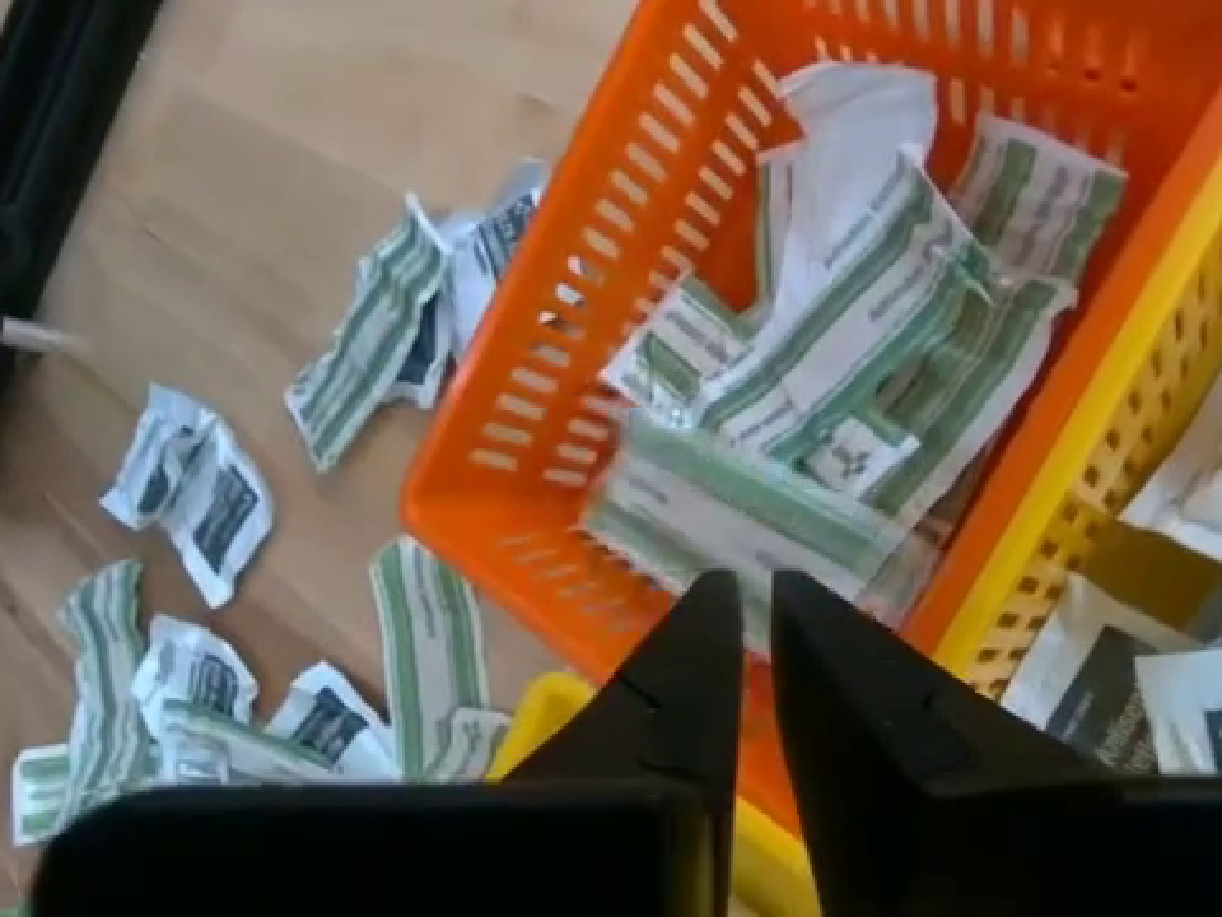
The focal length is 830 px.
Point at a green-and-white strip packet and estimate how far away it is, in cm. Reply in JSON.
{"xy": [1039, 192], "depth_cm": 16.5}
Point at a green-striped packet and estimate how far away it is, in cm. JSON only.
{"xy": [428, 610], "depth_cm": 24.6}
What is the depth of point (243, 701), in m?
0.274
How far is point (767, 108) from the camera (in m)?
0.204
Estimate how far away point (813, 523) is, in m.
0.179
